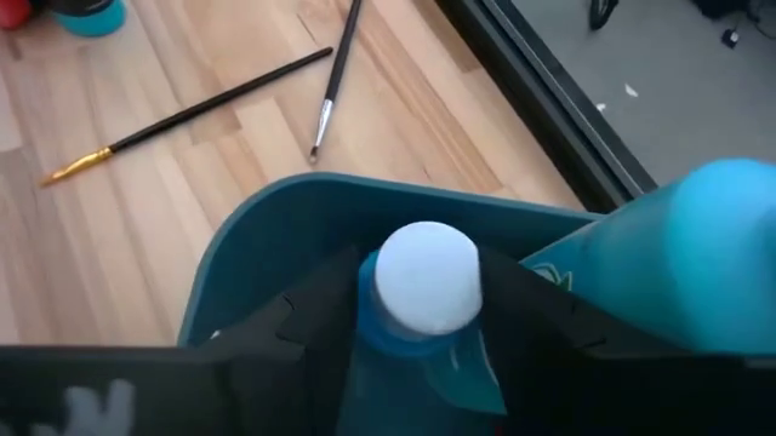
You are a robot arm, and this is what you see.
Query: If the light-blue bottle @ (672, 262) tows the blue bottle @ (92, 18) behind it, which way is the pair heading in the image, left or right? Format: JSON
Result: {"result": "right"}
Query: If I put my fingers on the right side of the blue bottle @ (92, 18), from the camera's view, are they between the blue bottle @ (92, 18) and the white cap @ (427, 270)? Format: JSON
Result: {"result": "yes"}
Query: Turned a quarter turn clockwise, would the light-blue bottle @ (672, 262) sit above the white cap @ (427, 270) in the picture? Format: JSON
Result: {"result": "no"}
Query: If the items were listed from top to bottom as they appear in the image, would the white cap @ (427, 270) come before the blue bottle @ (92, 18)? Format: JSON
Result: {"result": "no"}
